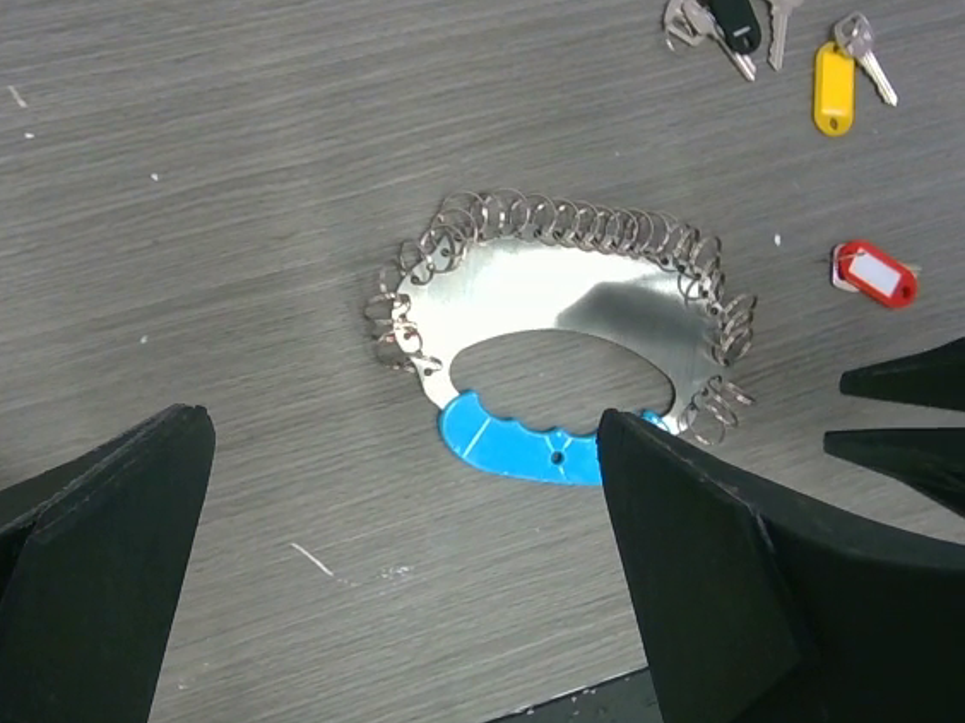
To push the red-tagged key located at (880, 276) toward the black-tagged key located at (728, 0), which side of the red-tagged key located at (880, 276) does my hand go on, left or right, from the camera's view?
=> Right
Which side of the black-tagged key located at (728, 0), right or left in the camera view, faces away from the red-tagged key located at (880, 276)?
=> Left
